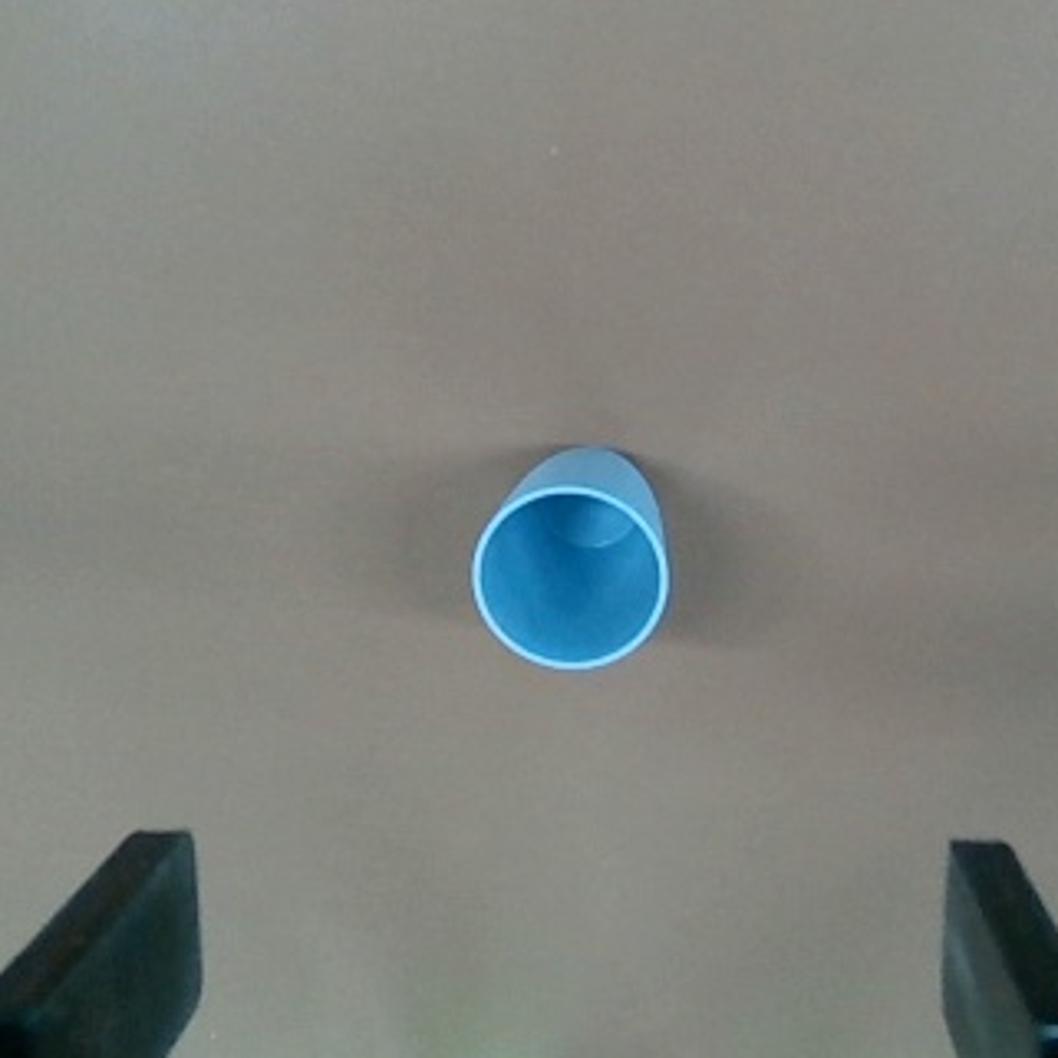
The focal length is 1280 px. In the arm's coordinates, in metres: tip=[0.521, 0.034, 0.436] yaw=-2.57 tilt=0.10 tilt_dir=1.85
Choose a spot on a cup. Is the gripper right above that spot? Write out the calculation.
Cup: at (568, 575)
Where the gripper would land: (662, 332)
Gap right in the picture: about -0.043 m
Gap up in the picture: about -0.106 m
Picture right, in the arm's axes = (cos(yaw), sin(yaw)) = (cos(-2.57), sin(-2.57)) = (-0.841, -0.541)
Picture up, in the arm's axes = (-sin(yaw), cos(yaw)) = (0.541, -0.841)
Move = gap right * picture right + gap up * picture up = -0.043 * (-0.841, -0.541) + (-0.106) * (0.541, -0.841) = (-0.021, 0.112) m
Target = tip + move = (0.521, 0.034) + (-0.021, 0.112) = (0.500, 0.146) m
Distance to move = sqrt((-0.021)^2 + 0.112^2) = 0.114 m
Lined up (within 0.02 m)? 0.114 >= 0.02, so no
